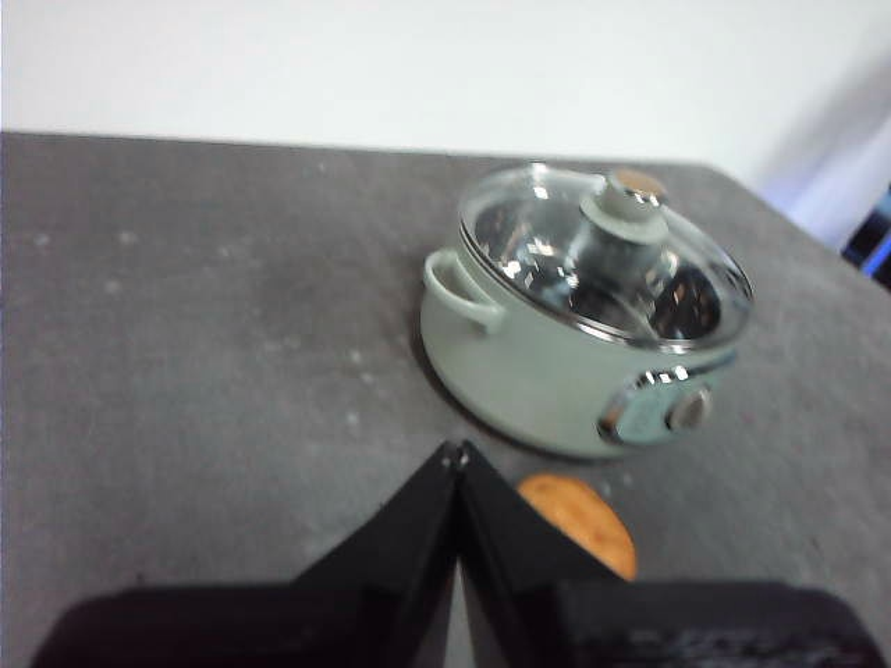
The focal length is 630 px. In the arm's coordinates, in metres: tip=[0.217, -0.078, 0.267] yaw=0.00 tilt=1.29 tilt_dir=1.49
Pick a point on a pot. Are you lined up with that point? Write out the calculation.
Pot: at (526, 344)
Spot straight below the gripper: below the image
Gap right in the image ≈ 0.087 m
Gap up in the image ≈ 0.242 m
Image right, in the arm's axes = (cos(yaw), sin(yaw)) = (cos(0.00), sin(0.00)) = (1.000, 0.000)
Image up, in the arm's axes = (-sin(yaw), cos(yaw)) = (0.000, 1.000)
Move = gap right × image right + gap up × image up = 0.087 × (1.000, 0.000) + 0.242 × (0.000, 1.000) = (0.087, 0.242) m
Target = tip + move = (0.217, -0.078) + (0.087, 0.242) = (0.304, 0.164) m
Distance to move = √(0.087² + 0.242²) = 0.257 m
Lined up (within 0.02 m)? 0.257 ≥ 0.02, so no
